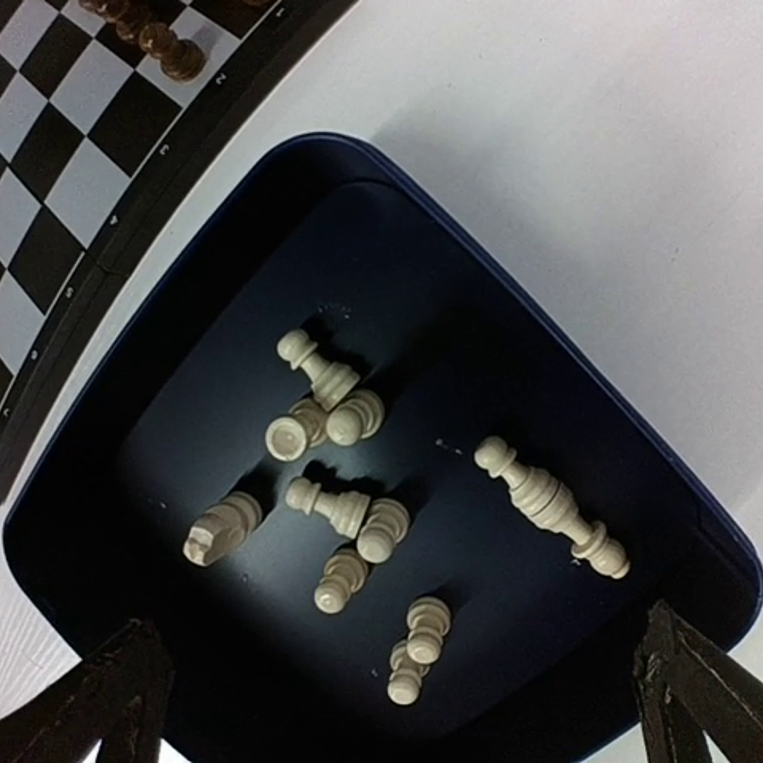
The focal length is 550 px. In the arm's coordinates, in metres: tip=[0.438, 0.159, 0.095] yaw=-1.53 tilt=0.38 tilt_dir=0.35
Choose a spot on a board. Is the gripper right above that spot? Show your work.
Board: at (54, 147)
Going straight down, the gripper lands at: (430, 505)
Offset right in the picture ≈ -0.145 m
Offset up in the picture ≈ 0.139 m
Picture right, in the arm's axes = (cos(yaw), sin(yaw)) = (cos(-1.53), sin(-1.53)) = (0.041, -0.999)
Picture up, in the arm's axes = (-sin(yaw), cos(yaw)) = (0.999, 0.041)
Move = offset right × picture right + offset up × picture up = -0.145 × (0.041, -0.999) + 0.139 × (0.999, 0.041) = (0.133, 0.151) m
Goal = tip + move = (0.438, 0.159) + (0.133, 0.151) = (0.571, 0.310) m
Length of the move = √(0.133² + 0.151²) = 0.201 m
Lined up (within 0.02 m)? 0.201 ≥ 0.02, so no
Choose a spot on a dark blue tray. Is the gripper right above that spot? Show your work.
Dark blue tray: at (326, 245)
Going straight down, the gripper lands at: (430, 505)
Offset right in the picture ≈ -0.034 m
Offset up in the picture ≈ 0.089 m
Picture right, in the arm's axes = (cos(yaw), sin(yaw)) = (cos(-1.53), sin(-1.53)) = (0.041, -0.999)
Picture up, in the arm's axes = (-sin(yaw), cos(yaw)) = (0.999, 0.041)
Move = offset right × picture right + offset up × picture up = -0.034 × (0.041, -0.999) + 0.089 × (0.999, 0.041) = (0.088, 0.038) m
Goal = tip + move = (0.438, 0.159) + (0.088, 0.038) = (0.526, 0.197) m
Length of the move = √(0.088² + 0.038²) = 0.096 m
Lined up (within 0.02 m)? 0.096 ≥ 0.02, so no
